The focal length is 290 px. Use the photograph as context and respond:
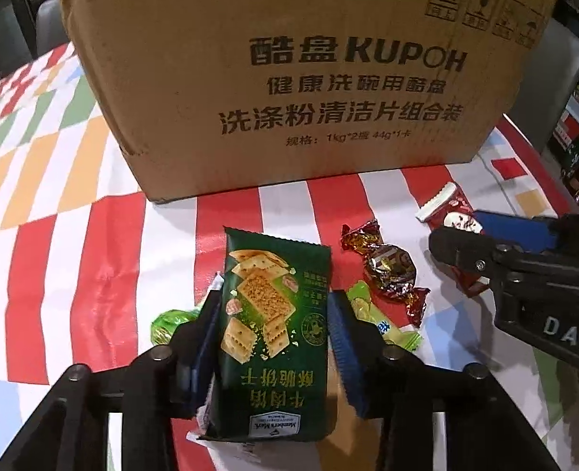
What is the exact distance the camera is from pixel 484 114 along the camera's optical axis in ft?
0.463

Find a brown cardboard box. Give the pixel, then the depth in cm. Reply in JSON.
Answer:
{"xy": [304, 57], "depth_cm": 9.8}

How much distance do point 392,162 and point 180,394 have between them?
16.6 centimetres

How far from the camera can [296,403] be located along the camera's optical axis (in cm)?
9.4

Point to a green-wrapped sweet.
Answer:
[170,321]

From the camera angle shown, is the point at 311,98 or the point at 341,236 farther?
the point at 341,236

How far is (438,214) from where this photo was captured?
0.531ft

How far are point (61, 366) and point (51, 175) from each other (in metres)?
0.152

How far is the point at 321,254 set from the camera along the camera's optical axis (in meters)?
0.127

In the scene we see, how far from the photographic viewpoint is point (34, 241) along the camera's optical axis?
0.146 metres

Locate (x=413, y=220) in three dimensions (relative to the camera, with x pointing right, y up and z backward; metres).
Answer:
(0.073, 0.008, -0.163)

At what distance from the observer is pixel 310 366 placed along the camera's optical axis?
102 mm

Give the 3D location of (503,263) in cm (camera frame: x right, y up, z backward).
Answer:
(7.8, -1.1, -8.5)

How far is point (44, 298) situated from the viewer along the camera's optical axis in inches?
5.05

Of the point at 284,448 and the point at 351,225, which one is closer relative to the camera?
the point at 284,448

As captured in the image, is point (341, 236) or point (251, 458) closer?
point (251, 458)

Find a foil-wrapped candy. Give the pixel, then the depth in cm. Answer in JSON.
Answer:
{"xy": [389, 274], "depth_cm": 13.0}

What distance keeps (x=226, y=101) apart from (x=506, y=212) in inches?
7.73

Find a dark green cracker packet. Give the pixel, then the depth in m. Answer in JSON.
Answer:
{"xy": [275, 329], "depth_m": 0.104}

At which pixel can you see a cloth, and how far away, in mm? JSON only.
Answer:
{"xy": [41, 233], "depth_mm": 149}

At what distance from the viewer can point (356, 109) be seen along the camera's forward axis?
128 millimetres

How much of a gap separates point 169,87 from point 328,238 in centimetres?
10.7

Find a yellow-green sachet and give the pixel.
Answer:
[380,324]
